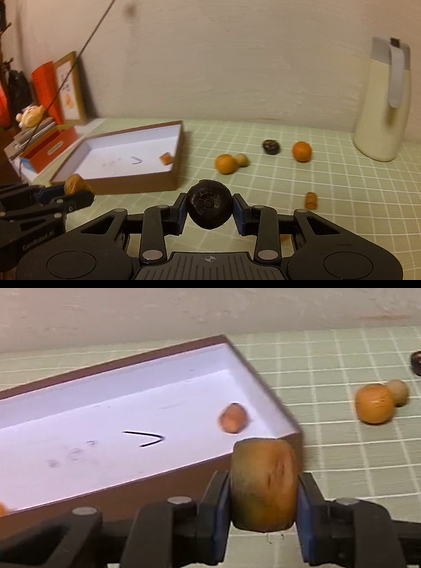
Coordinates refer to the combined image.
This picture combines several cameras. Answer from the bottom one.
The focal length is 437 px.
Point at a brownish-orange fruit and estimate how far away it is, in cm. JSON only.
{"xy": [264, 484], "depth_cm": 13.6}
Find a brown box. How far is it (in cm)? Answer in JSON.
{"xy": [112, 491], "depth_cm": 29.1}
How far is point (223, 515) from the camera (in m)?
0.12
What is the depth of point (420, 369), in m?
0.47
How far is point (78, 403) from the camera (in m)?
0.47
